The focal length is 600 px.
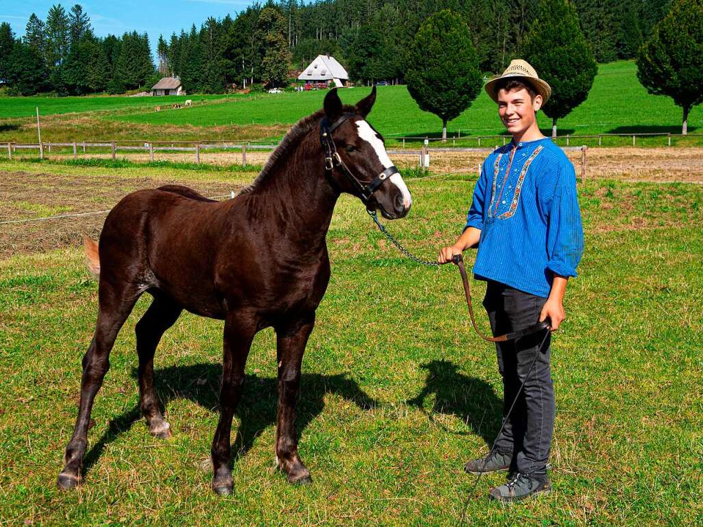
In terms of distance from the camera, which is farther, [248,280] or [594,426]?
[594,426]

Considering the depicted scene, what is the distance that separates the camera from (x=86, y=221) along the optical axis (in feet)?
50.7

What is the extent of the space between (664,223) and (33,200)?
18.5 m

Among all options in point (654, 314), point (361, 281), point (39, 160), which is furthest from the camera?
point (39, 160)

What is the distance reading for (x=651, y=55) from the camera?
1724 inches

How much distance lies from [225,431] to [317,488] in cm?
78

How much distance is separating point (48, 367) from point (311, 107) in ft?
236

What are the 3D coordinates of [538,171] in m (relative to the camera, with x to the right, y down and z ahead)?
(1.19, -0.59, 3.86)

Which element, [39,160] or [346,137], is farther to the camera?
[39,160]

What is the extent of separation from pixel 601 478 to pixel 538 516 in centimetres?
69

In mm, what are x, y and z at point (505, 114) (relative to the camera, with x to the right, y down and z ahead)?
(1014, -985, 3991)

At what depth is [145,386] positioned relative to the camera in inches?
205

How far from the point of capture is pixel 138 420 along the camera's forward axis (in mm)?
5374

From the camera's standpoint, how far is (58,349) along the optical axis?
695cm

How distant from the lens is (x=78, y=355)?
6787mm

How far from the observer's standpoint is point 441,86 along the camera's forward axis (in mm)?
47879

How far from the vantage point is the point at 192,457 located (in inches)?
185

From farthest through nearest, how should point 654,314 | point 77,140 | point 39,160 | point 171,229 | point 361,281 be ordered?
1. point 77,140
2. point 39,160
3. point 361,281
4. point 654,314
5. point 171,229

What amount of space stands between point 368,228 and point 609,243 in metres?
5.39

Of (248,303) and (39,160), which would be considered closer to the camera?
(248,303)

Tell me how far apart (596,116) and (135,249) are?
57.4 m

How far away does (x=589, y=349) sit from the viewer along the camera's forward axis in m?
6.96

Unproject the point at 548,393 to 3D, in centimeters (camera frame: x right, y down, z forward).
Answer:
(132, 87, 406)
